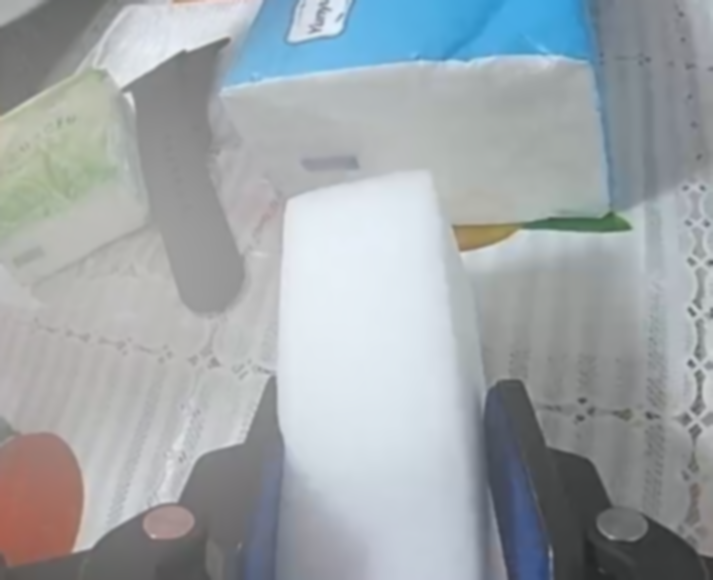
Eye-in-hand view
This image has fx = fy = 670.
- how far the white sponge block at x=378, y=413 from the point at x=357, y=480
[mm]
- 11 millimeters or so.
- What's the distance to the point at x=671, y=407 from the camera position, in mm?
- It's 133 millimeters away.
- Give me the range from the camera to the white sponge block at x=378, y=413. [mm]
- About 99 millimeters from the camera.
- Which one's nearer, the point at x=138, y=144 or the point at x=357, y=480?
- The point at x=357, y=480.
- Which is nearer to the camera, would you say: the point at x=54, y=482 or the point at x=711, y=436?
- That's the point at x=711, y=436.
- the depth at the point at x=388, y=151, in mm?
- I'd say 157 millimeters.
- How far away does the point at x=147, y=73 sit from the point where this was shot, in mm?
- That's 263 millimeters.
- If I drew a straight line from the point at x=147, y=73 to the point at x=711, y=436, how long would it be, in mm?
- ~248 millimeters
